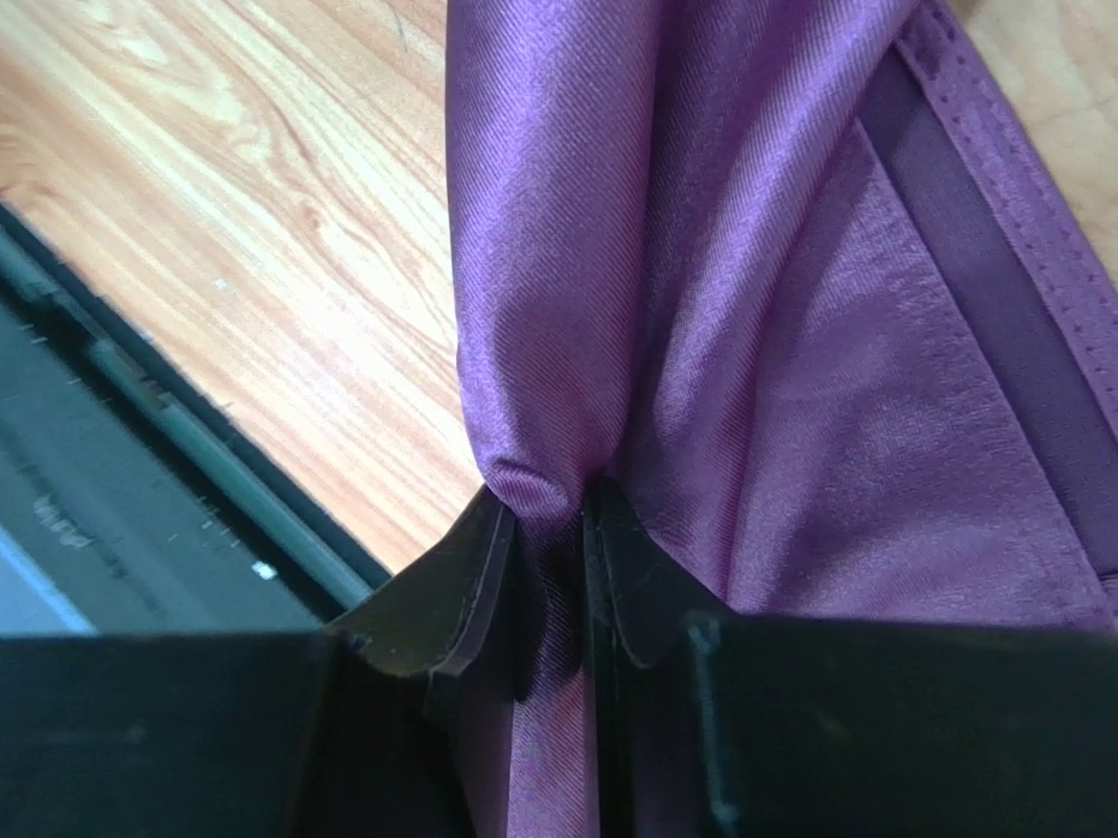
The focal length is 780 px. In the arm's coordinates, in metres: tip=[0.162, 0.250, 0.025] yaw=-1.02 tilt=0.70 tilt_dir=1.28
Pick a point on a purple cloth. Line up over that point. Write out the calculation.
Purple cloth: pixel (794, 317)
Where the gripper would land: (576, 464)
Offset right in the picture ~ 0.042 m
Offset up in the picture ~ 0.038 m
Picture right, in the arm's axes = (cos(yaw), sin(yaw)) = (cos(-1.02), sin(-1.02)) = (0.523, -0.852)
Picture up, in the arm's axes = (-sin(yaw), cos(yaw)) = (0.852, 0.523)
Move = offset right * picture right + offset up * picture up = 0.042 * (0.523, -0.852) + 0.038 * (0.852, 0.523) = (0.054, -0.016) m
New position = tip + move = (0.162, 0.250) + (0.054, -0.016) = (0.216, 0.234) m
Length of the move = sqrt(0.054**2 + (-0.016)**2) = 0.056 m
Lined up already (within 0.02 m)? 0.056 >= 0.02, so no
